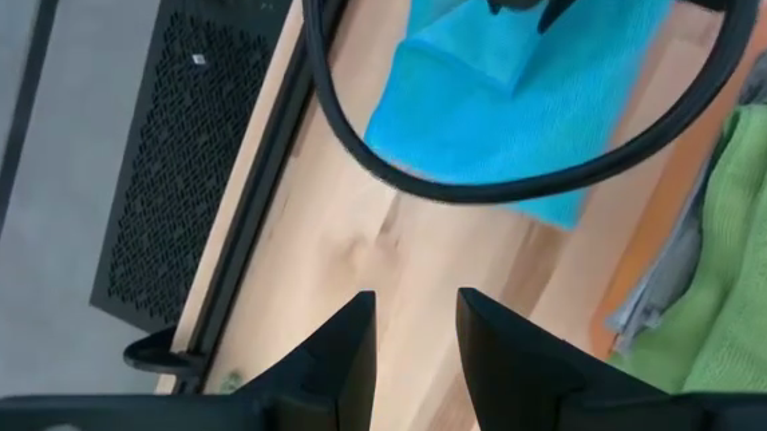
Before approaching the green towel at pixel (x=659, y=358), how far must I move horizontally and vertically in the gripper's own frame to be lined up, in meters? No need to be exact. right 0.15 m; down 0.09 m
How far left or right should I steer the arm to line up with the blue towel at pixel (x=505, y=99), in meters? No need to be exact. right 0.08 m
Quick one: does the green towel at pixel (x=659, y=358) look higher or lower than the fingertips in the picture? lower
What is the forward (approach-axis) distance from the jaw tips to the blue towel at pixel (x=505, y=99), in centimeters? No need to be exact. roughly 22 cm
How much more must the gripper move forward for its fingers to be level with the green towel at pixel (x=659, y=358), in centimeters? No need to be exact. roughly 11 cm
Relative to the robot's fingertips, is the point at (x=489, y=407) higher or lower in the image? lower
